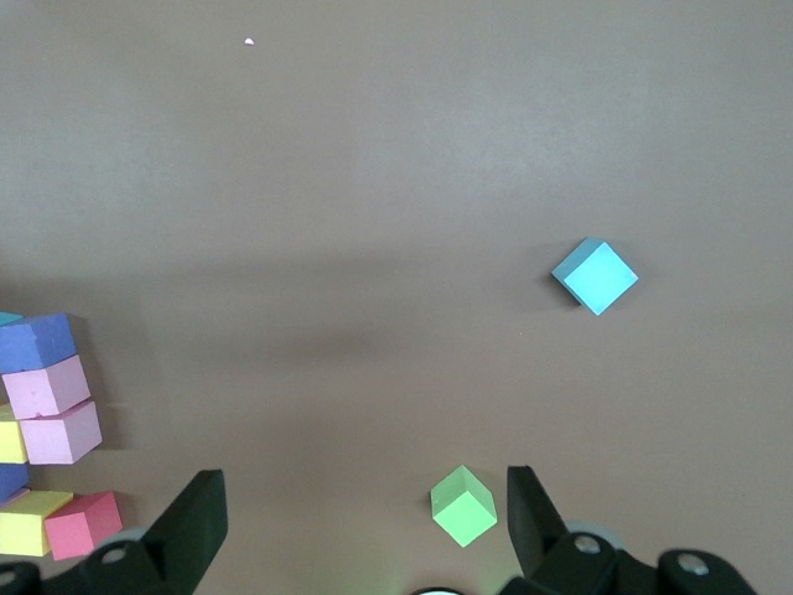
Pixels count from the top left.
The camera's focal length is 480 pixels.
### Side of the light blue block at pixel (592, 273) with respect to the end effector: left or right? Tell me briefly.
Hmm, right.

### Tell me the distance between the camera and the light blue block at pixel (592, 273). Tell me briefly.
It's 0.528 meters away.

### Find the gripper-frame vertical offset from the pointing axis to the light blue block at pixel (592, 273). Tell me briefly.
Offset is 0.046 meters up.

